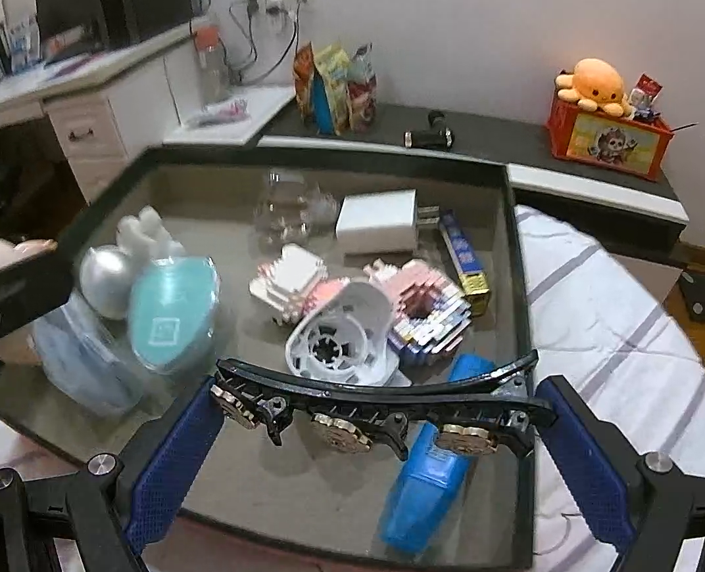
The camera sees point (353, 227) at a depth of 25 cm.
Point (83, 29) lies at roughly 111 cm from the camera.
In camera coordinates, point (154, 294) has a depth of 21 cm.
